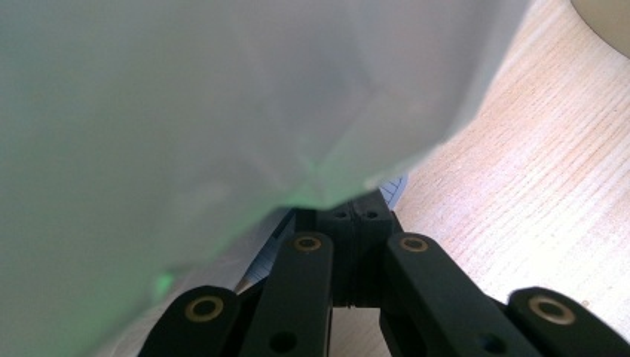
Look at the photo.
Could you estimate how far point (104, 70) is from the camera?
About 14.1 cm
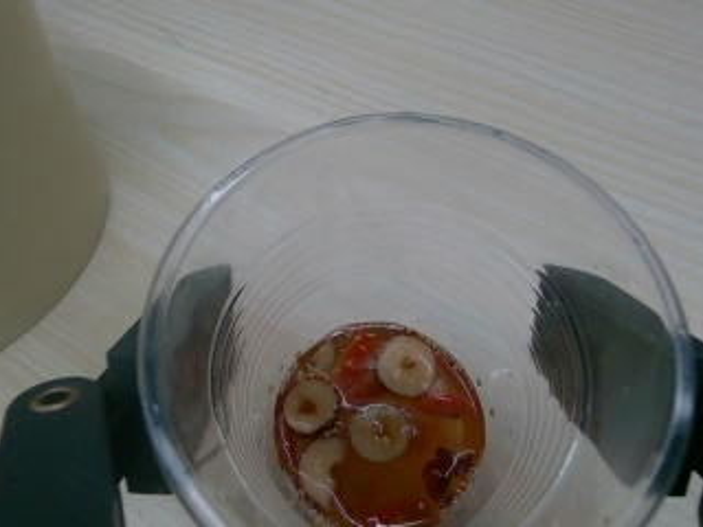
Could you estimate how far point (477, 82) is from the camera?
About 23.2 cm
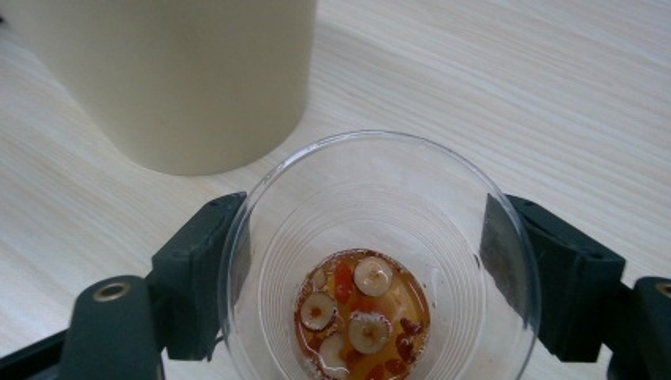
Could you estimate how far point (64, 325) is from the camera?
About 15.7 cm
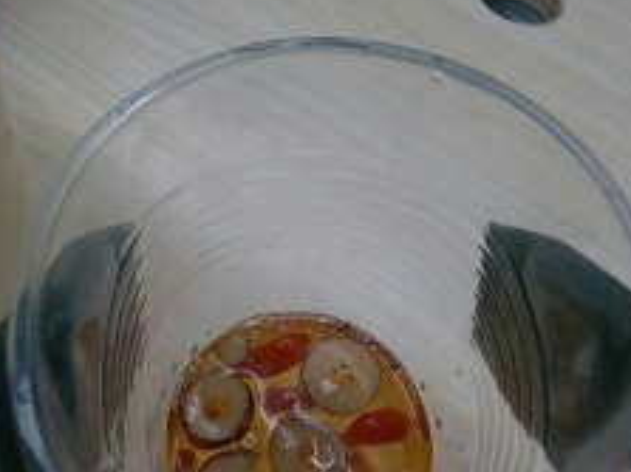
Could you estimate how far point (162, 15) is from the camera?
About 32.9 cm
